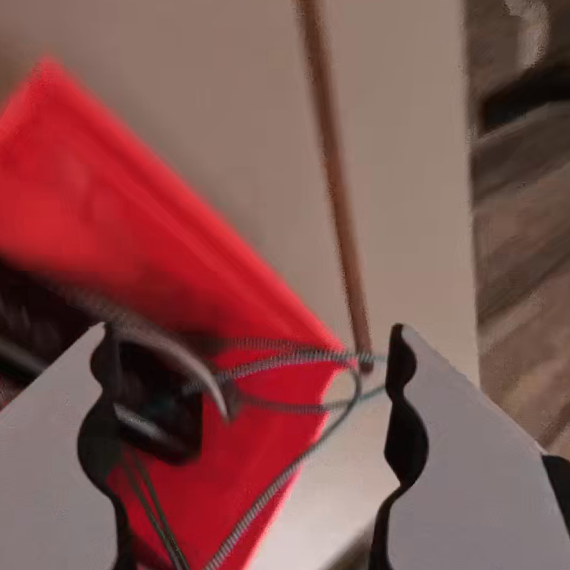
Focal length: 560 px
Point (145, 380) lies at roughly 11.7 inches from the camera.
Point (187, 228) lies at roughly 10.3 inches from the camera.
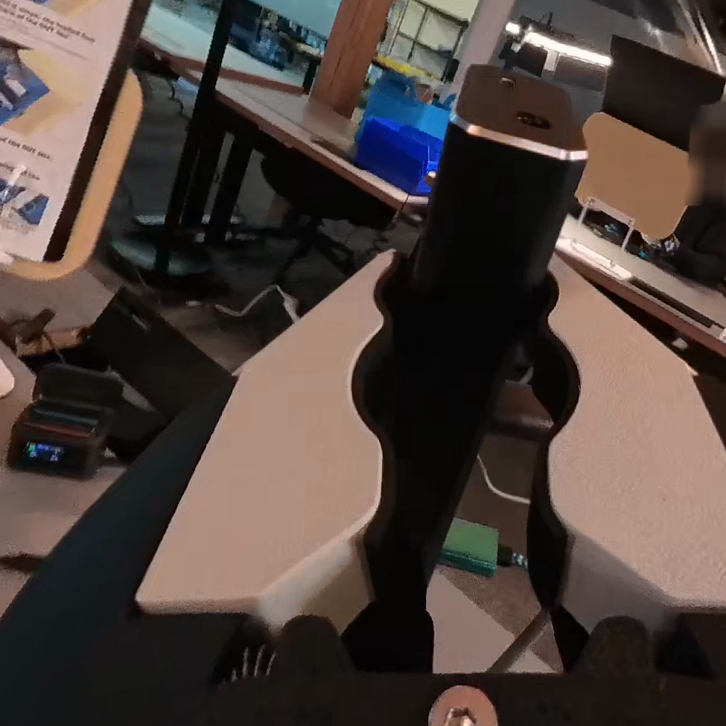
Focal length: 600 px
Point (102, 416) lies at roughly 26.4 inches from the camera.
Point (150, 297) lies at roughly 93.6 inches from the camera.
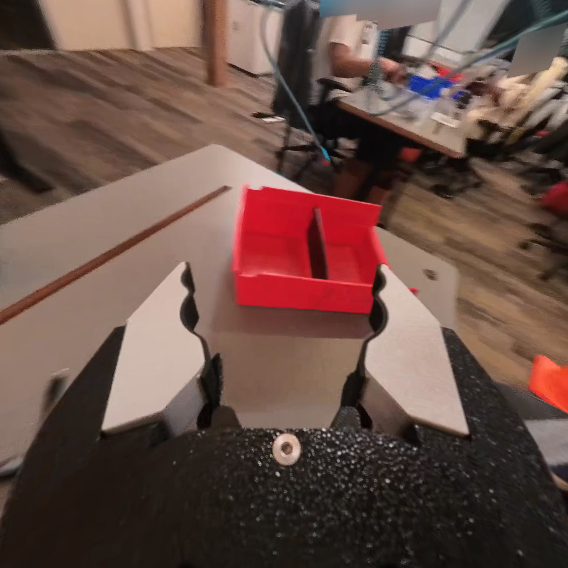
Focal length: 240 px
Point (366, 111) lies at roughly 54.0 inches from the camera.
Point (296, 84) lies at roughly 61.1 inches from the camera.
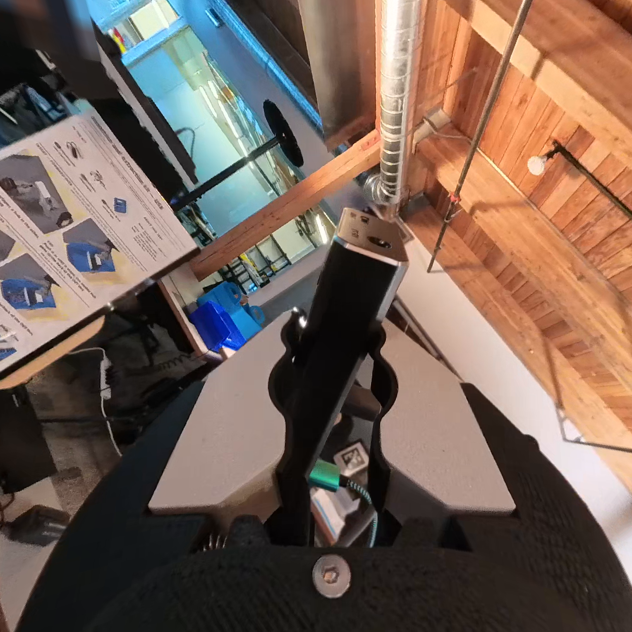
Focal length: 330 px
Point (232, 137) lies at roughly 209.1 inches from the camera.
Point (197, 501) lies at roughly 2.5 inches from the camera.
